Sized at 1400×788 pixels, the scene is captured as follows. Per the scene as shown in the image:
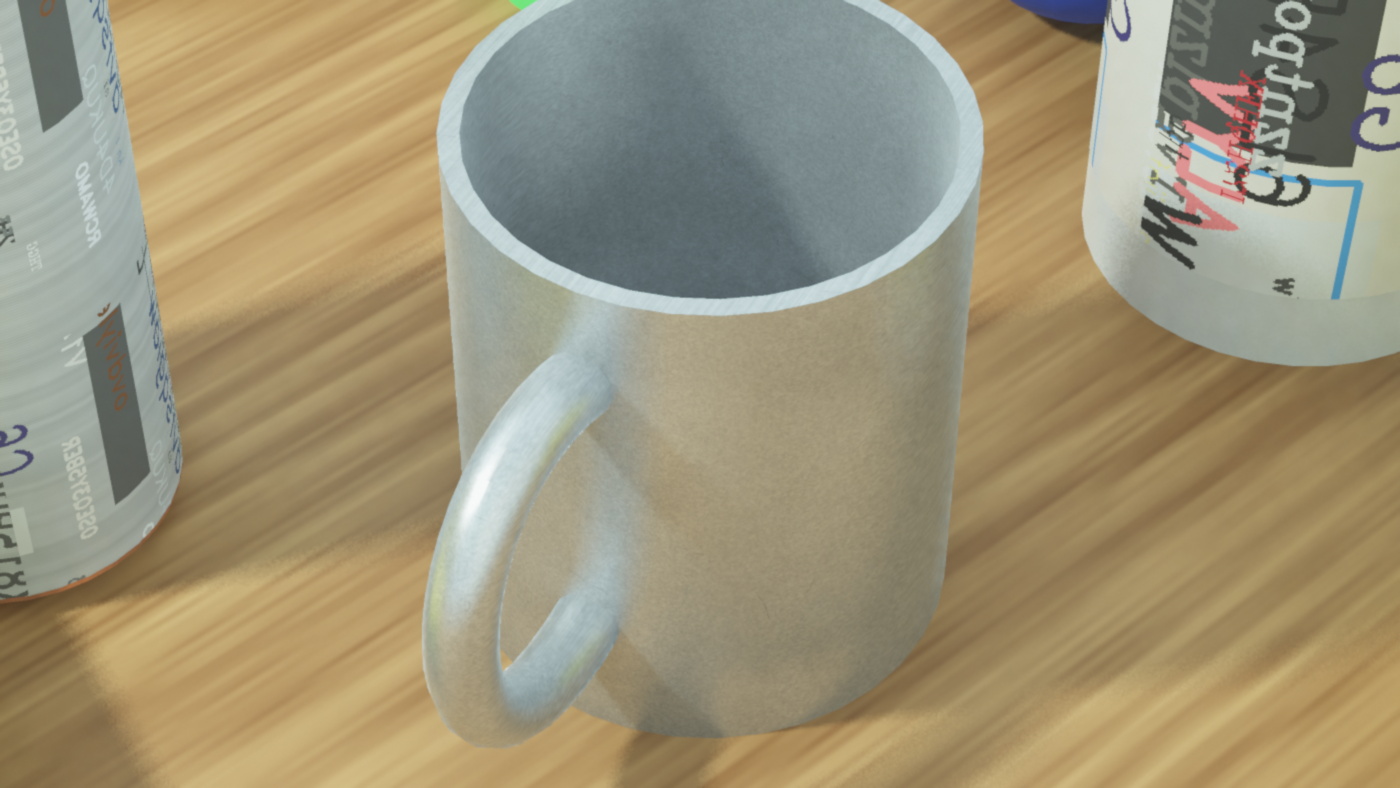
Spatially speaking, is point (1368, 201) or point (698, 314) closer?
point (698, 314)

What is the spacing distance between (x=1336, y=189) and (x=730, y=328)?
0.13 m

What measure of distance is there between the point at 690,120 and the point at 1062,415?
84 millimetres

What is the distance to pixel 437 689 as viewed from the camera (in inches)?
15.33

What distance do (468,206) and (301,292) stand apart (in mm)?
118

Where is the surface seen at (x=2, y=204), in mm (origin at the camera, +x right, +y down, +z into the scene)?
(-93, -25, 402)

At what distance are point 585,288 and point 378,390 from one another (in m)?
0.11

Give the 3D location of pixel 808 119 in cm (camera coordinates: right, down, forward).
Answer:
(1.6, -4.0, 44.5)

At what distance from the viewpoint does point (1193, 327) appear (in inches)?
19.58

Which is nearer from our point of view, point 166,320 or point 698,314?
point 698,314

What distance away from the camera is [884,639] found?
44.1 centimetres

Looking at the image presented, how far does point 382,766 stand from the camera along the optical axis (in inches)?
17.19

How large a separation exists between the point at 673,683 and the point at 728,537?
0.03m

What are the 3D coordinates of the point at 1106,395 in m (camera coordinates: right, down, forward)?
(0.066, 0.000, 0.491)

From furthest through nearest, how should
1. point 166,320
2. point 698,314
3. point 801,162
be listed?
point 166,320, point 801,162, point 698,314

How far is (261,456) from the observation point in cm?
48.0

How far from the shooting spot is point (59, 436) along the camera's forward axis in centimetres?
43.4

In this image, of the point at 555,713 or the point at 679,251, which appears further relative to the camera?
the point at 679,251

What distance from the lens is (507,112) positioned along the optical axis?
42.7 centimetres

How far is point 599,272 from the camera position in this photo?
1.525ft

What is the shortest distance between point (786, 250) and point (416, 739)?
0.09 m

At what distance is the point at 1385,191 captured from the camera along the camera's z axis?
47.0cm

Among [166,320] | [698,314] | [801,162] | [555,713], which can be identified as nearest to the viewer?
[698,314]
